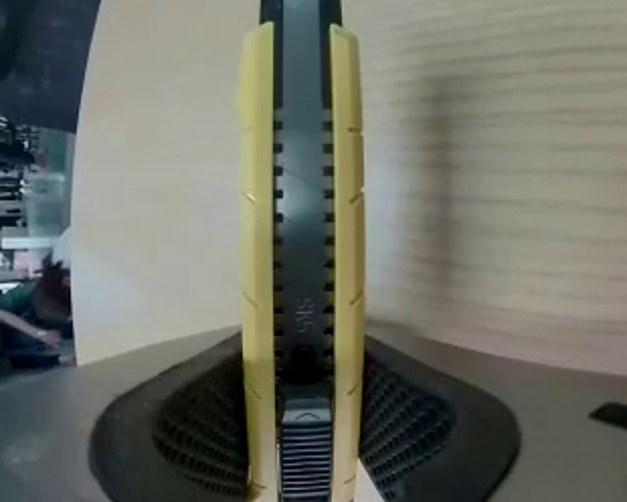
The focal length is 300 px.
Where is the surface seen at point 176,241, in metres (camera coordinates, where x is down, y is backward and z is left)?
(-0.004, -0.219, 0.102)

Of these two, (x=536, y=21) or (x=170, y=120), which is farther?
(x=170, y=120)

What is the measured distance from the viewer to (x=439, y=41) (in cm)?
9.9

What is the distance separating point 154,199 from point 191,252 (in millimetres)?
63

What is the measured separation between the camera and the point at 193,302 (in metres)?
0.22

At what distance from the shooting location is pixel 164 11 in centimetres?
20.1

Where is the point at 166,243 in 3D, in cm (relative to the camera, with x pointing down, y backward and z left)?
(-0.2, -22.8, 11.5)

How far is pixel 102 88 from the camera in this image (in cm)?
27.3

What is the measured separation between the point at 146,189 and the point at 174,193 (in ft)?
0.14

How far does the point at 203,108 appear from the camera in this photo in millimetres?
185

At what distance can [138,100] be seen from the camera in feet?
0.76

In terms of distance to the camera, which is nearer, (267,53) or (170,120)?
(267,53)

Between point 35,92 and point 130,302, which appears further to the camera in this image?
point 35,92

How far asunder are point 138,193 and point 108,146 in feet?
0.28

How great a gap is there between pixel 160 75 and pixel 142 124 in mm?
47

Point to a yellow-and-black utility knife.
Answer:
[300,187]

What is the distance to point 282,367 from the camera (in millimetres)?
75

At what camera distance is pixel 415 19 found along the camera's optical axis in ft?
0.33
